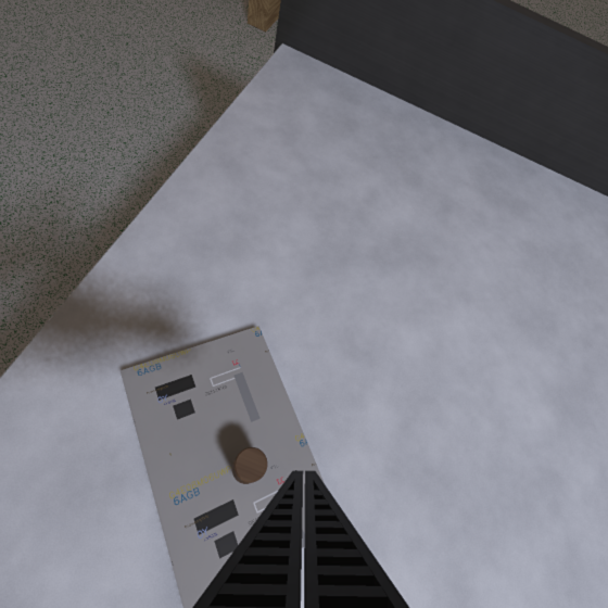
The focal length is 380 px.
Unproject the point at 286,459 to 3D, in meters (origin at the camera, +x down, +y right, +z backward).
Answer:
(0.123, -0.014, -0.304)

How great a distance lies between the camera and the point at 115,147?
1.199 metres

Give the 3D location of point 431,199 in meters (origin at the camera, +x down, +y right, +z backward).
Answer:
(-0.133, 0.162, -0.486)

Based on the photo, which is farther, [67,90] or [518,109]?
[67,90]

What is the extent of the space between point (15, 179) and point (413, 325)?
120.2 cm

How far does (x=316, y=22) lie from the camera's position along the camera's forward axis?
52.5cm

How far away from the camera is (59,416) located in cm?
29.3

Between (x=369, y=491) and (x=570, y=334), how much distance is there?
11.85 inches

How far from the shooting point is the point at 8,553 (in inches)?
9.91

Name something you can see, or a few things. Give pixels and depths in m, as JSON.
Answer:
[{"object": "cylinder", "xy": [250, 466], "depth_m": 0.260}, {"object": "book", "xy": [203, 441], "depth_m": 0.297}]

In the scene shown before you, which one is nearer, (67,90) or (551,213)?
(551,213)

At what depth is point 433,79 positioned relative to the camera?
20.81 inches

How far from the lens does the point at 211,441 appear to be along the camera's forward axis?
29.8cm

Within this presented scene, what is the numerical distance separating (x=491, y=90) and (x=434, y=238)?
0.769 ft

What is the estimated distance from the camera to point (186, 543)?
10.48 inches

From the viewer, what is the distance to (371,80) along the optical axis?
22.06 inches

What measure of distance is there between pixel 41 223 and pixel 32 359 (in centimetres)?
91.6

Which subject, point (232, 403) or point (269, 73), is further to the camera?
point (269, 73)
